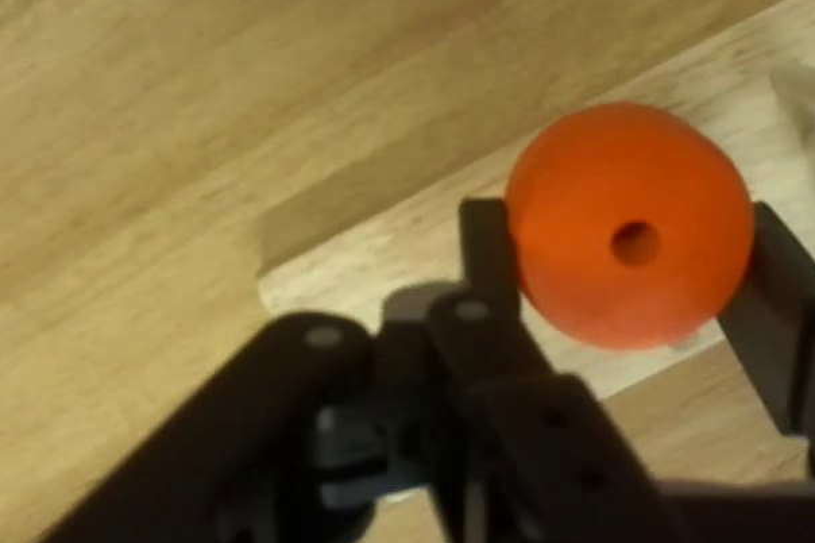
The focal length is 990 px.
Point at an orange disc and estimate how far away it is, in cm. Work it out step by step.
Position in the image: (630, 210)
Edge pixels: (609, 104), (656, 346)
Span in the image = √((656 − 609)² + (346 − 104)²) = 247 px
Real span ≈ 3.9 cm
Depth = focal length × real span ÷ span in the image = 990 × 3.9 ÷ 247 = 15.6 cm
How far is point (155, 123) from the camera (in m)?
0.197
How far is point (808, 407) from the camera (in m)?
0.134
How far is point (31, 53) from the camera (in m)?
0.195
